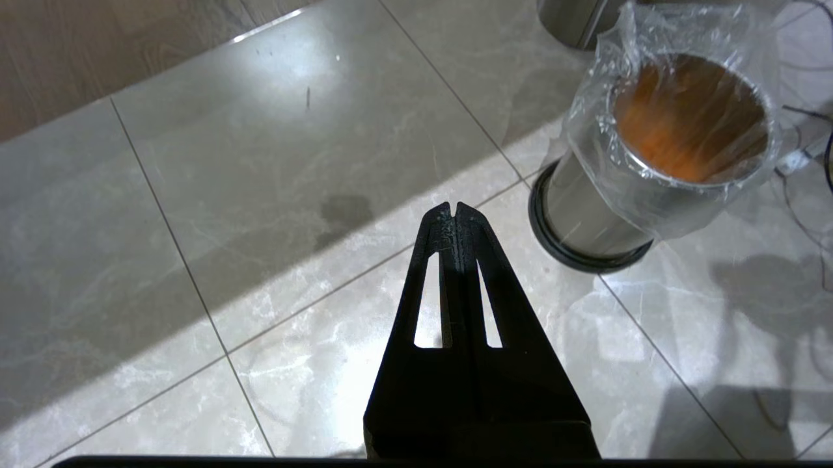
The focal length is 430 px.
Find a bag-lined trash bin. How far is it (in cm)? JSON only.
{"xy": [672, 132], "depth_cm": 62.2}
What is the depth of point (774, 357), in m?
0.70
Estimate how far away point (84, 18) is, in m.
0.98
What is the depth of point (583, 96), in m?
0.52
